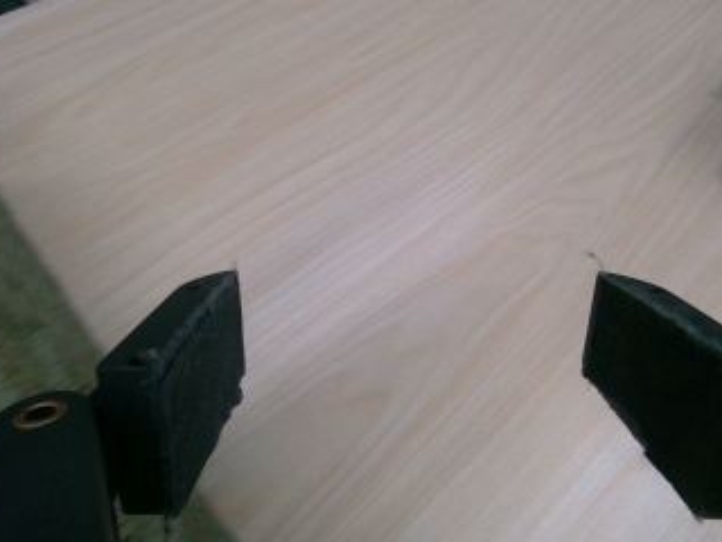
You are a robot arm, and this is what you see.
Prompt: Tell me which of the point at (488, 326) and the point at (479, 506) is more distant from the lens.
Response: point at (488, 326)

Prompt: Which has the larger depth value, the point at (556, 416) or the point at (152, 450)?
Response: point at (556, 416)

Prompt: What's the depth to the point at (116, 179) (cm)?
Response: 28.4

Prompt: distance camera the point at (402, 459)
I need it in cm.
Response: 22.5

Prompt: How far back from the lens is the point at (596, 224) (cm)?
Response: 29.4

